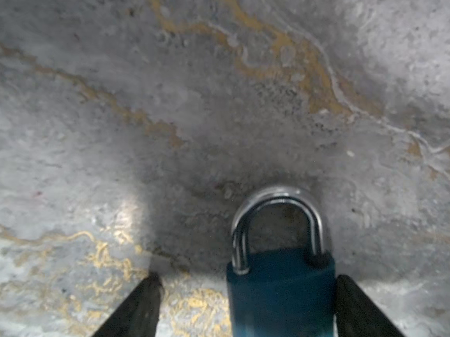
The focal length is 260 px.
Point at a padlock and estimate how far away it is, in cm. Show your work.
Location: (281, 283)
Edges: (227, 280), (334, 269)
Span in pixels = sqrt((334 - 227)**2 + (280 - 269)**2) = 108 px
Actual span ~ 3.6 cm
Depth = focal length * actual span / span in pixels = 260 * 3.6 / 108 = 8.7 cm
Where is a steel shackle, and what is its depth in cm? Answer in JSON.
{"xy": [275, 194], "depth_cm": 8.7}
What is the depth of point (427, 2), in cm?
7.9
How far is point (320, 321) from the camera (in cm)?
9.0
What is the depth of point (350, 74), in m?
0.083
